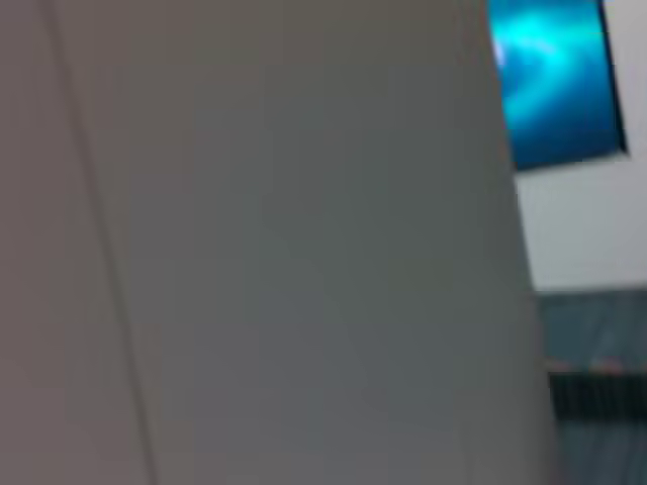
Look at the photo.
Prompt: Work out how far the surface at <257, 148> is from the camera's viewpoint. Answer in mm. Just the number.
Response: 411

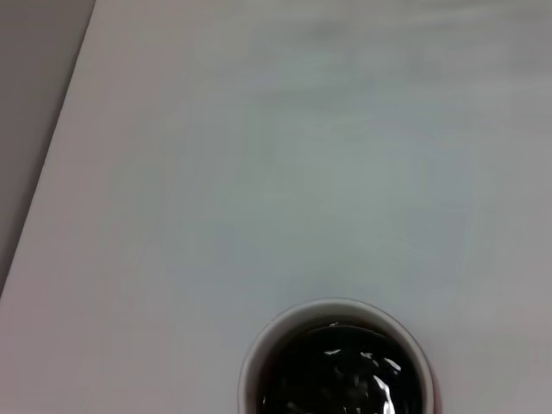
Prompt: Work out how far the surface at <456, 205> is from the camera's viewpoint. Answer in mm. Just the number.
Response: 329

